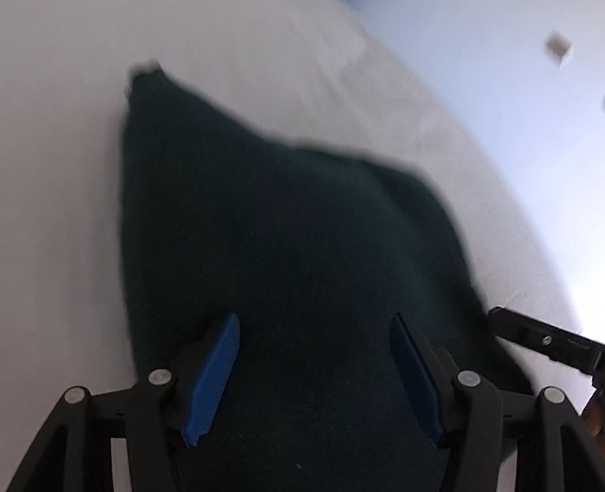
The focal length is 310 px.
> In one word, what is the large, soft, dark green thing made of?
Fabric
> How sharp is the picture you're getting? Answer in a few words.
Rather blurry and soft.
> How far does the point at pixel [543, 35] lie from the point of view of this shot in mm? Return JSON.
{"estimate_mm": 711}
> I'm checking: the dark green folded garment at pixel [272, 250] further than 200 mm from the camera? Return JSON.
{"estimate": false}
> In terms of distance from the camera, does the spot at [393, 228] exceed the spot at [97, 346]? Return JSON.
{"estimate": true}
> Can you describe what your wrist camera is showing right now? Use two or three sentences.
A dark green piece of fabric is lying on a pale, whitish cloth surface. My black gripper fingers with blue pads reach in from the bottom edge. Beyond the edge of the pale cloth is a bluish-white area with a small brownish object on it.
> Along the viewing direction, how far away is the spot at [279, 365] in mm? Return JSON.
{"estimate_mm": 124}
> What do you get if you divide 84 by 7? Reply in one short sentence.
84 divided by 7 is 12.
